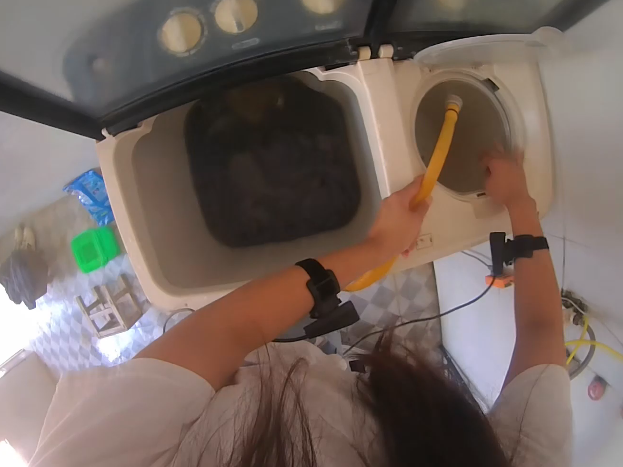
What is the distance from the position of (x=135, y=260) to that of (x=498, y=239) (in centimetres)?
61.9

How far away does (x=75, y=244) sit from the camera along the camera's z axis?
3.584ft

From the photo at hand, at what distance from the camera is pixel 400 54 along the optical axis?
37.8cm

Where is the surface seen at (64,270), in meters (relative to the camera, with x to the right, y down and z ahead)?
(-1.434, 0.232, 1.246)

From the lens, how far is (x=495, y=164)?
1.430 ft

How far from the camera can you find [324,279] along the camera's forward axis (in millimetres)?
335

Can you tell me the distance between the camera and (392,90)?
0.393m

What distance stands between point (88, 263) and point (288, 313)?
4.435 ft

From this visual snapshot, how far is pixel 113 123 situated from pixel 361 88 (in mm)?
404

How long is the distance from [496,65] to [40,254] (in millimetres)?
2154

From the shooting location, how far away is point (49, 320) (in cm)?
130.6

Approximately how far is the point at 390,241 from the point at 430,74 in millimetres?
328

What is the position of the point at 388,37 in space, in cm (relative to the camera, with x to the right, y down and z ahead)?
(11.3, -28.7, 35.1)

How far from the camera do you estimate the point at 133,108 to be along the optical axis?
0.367 meters

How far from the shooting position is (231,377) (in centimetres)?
24.5

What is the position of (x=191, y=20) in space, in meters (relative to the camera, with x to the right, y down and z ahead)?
(-0.164, -0.285, 0.293)

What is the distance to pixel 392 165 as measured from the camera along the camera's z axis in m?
0.427

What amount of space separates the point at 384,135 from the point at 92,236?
4.427 feet
